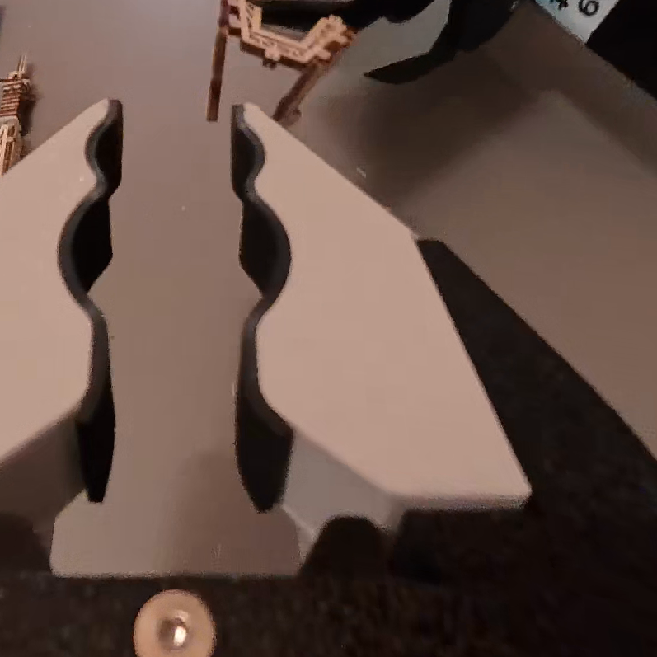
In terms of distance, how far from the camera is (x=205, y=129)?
290 mm

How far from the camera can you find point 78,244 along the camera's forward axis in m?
0.09

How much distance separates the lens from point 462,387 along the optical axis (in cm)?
8.3

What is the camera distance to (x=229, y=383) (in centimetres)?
23.2

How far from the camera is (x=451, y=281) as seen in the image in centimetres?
9.5

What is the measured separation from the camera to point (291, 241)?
0.10 m

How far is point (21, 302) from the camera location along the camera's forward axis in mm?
79

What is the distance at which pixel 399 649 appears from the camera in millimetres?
58

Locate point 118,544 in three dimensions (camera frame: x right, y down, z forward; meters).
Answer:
(-0.064, 0.061, 0.204)

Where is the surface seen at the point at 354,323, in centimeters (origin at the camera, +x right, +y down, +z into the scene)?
(0.2, -0.1, 8.7)

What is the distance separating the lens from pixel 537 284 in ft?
0.86

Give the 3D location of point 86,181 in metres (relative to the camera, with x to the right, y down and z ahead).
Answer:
(-0.039, -0.023, 0.099)
